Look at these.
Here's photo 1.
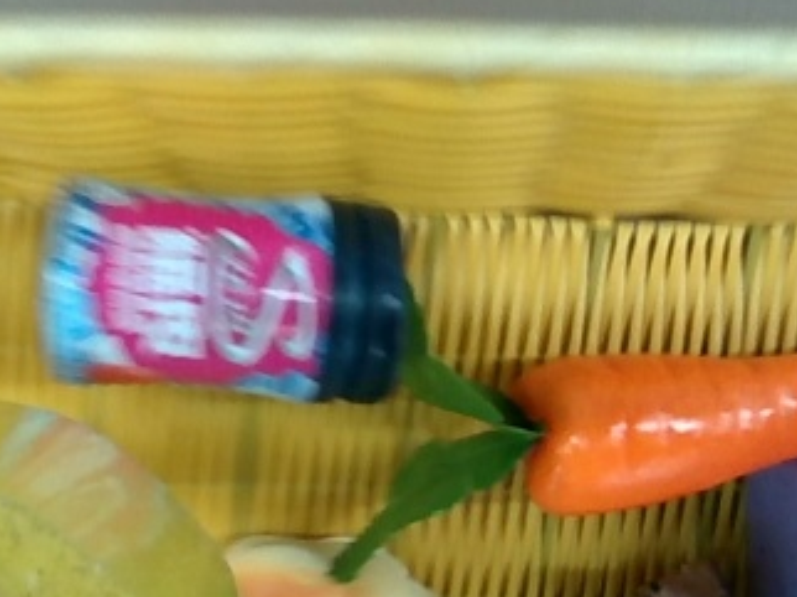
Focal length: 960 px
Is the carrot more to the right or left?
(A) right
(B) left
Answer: A
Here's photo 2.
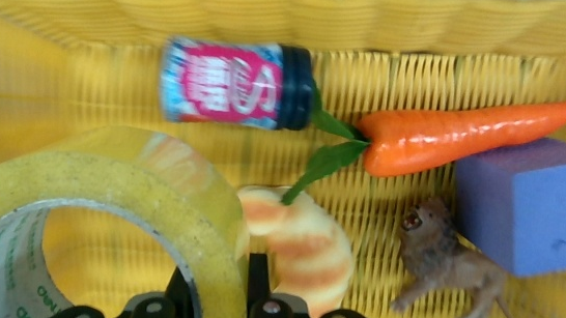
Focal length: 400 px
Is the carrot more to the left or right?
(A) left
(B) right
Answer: B
